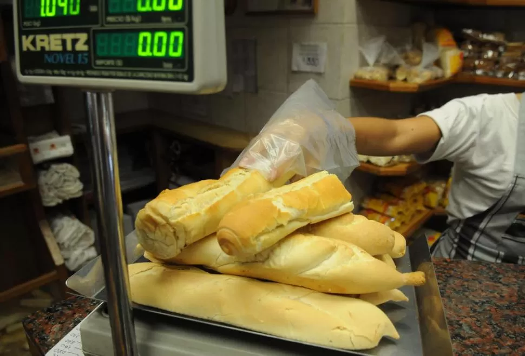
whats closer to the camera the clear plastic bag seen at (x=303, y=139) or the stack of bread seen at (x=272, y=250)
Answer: It's the stack of bread.
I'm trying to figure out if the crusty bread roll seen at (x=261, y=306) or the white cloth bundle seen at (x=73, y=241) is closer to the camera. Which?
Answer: The crusty bread roll.
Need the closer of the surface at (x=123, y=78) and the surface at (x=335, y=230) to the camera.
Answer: Pretty sure it's the surface at (x=123, y=78).
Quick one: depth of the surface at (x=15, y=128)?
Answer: The camera is 52.5 inches from the surface at (x=15, y=128).
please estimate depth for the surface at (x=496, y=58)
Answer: That's 59.8 inches.
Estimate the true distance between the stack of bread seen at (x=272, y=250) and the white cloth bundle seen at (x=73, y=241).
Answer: I get 40.7 inches.
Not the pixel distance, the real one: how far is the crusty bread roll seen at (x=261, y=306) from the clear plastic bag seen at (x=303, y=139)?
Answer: Best guess: 10.7 inches.
